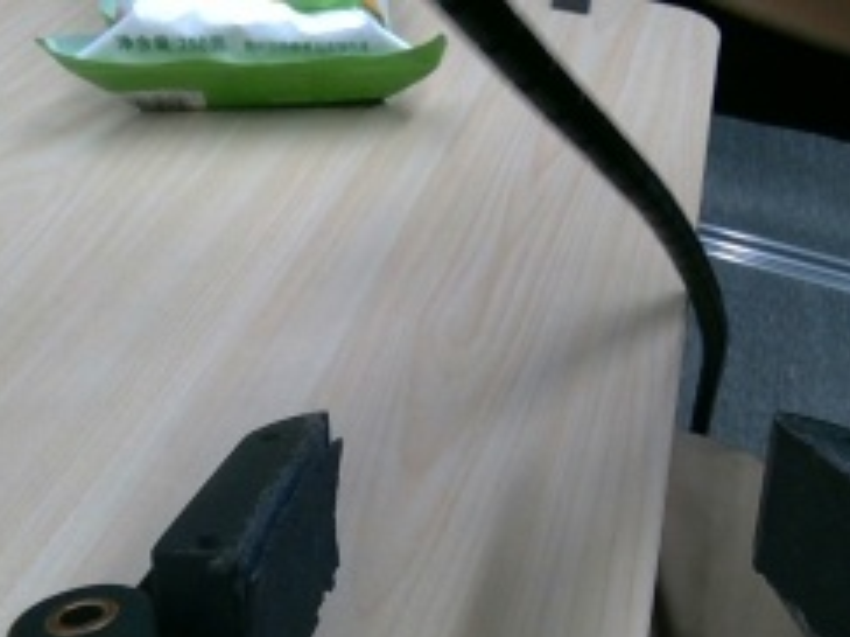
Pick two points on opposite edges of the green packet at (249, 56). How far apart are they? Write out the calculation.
Real size ≈ 14.0 cm
Opposite edges: (54, 56), (438, 56)
Size in pixels = 438 − 54 = 384 px
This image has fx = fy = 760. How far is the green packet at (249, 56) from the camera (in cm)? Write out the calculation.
Depth = focal length × real size ÷ size in pixels = 760 × 14.0 ÷ 384 = 27.7 cm
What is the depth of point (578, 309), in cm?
25.9
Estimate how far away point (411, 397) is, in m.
0.226
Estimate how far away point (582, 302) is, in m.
0.261
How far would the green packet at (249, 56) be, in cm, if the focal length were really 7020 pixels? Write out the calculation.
Depth = focal length × real size ÷ size in pixels = 7020 × 14.0 ÷ 384 = 255.9 cm
